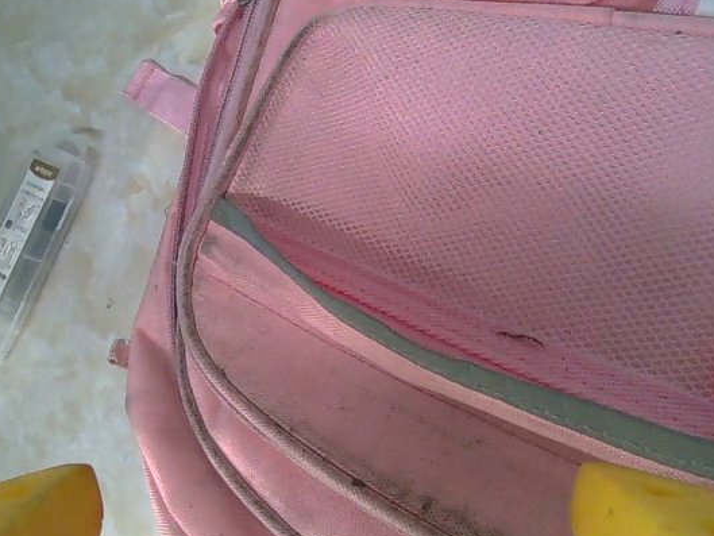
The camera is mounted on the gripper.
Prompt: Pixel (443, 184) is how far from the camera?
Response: 0.159 meters

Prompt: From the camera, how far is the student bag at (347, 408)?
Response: 0.147 meters

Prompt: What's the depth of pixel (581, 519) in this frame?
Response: 0.091 meters

